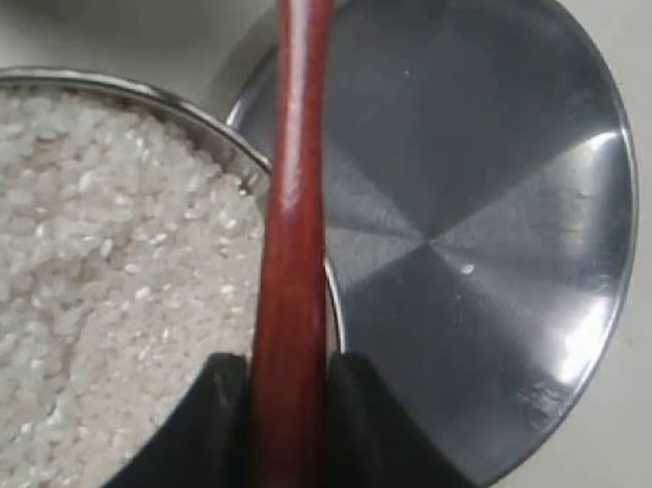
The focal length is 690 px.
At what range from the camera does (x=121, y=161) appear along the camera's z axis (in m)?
0.143

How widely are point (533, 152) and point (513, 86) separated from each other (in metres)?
0.029

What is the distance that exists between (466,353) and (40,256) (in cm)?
18.6

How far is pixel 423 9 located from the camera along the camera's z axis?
239 mm

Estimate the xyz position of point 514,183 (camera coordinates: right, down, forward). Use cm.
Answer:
(7.5, -2.4, 28.0)

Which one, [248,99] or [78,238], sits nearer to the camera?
[78,238]

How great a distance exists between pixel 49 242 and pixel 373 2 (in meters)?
0.136

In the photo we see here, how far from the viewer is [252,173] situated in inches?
6.56

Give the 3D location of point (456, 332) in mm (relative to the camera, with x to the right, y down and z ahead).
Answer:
(52, 35, 280)

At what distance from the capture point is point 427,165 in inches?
10.22

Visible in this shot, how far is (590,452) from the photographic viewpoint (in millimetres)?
347

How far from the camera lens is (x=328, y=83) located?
8.96 inches

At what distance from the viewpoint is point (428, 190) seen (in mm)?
262

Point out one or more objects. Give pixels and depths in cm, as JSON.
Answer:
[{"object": "reddish-brown spoon", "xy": [292, 190], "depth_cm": 10.8}]

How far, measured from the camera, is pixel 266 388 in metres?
0.105

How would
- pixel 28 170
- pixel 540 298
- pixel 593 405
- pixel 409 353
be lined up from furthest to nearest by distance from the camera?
pixel 593 405 > pixel 540 298 > pixel 409 353 > pixel 28 170

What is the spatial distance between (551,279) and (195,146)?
0.190 meters
